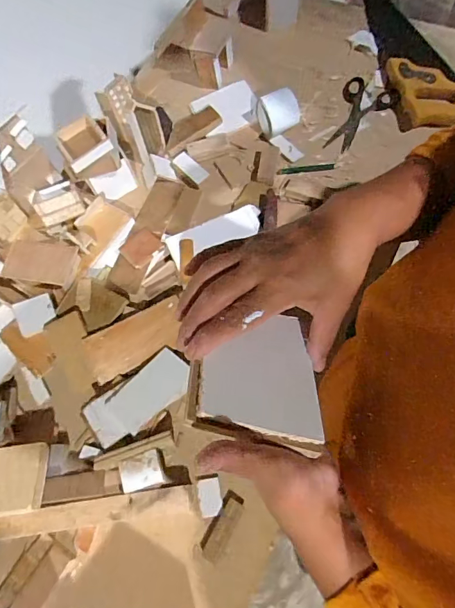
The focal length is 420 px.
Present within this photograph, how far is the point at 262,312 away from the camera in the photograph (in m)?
0.286

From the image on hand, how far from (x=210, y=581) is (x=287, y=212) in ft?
1.488

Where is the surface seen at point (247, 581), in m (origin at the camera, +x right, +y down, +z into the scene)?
(0.021, 0.293, 0.445)

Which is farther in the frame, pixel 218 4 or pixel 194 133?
pixel 218 4

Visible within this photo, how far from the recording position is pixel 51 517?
1.496 feet

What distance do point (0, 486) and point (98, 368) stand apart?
0.162m

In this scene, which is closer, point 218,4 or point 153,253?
point 153,253

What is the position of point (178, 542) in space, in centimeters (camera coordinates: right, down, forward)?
(-5.3, 26.0, 45.8)

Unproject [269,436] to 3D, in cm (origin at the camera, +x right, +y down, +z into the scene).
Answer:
(2.9, 8.9, 28.4)

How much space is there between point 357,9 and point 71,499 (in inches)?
35.15

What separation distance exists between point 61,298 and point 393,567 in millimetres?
474

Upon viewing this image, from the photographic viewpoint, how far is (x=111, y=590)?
451 mm

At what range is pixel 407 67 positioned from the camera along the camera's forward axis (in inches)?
25.83

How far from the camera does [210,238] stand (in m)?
0.580

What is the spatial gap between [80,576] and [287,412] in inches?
11.32

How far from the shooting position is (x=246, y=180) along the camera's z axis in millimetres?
645

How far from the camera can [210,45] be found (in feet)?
2.215

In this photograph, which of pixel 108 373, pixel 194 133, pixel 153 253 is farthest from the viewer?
pixel 194 133

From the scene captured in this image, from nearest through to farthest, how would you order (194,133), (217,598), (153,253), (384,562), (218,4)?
1. (384,562)
2. (217,598)
3. (153,253)
4. (194,133)
5. (218,4)

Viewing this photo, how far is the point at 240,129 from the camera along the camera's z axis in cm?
66.4

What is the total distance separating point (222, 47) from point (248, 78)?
63 mm

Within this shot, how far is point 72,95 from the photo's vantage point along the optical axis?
1.159m

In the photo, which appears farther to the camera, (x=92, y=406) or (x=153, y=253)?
(x=153, y=253)
